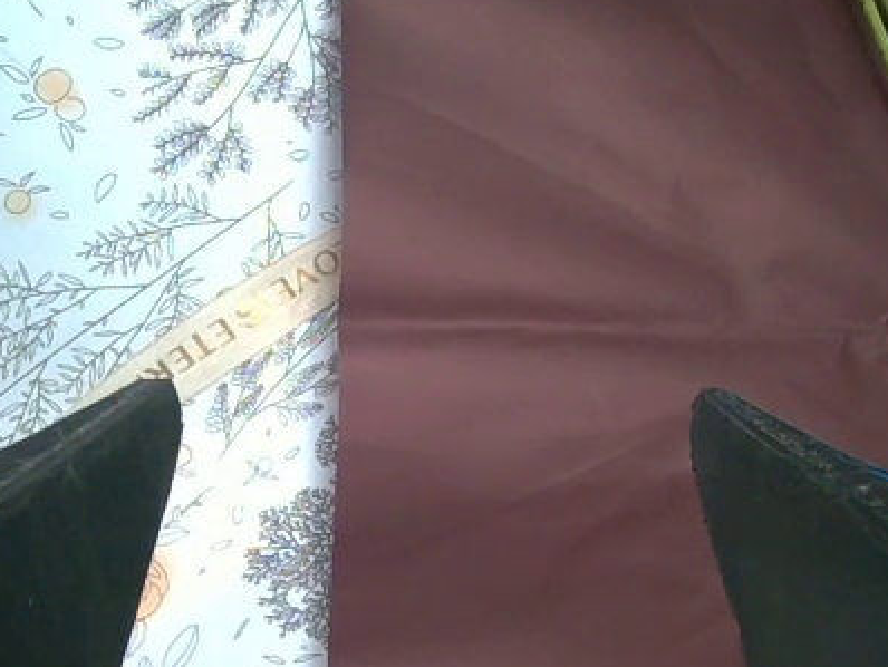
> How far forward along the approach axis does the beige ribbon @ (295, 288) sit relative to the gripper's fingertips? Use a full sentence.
Along the gripper's pointing direction, the beige ribbon @ (295, 288) lies ahead of the fingertips by 12.6 cm.
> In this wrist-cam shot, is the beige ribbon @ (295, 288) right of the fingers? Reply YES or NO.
NO.
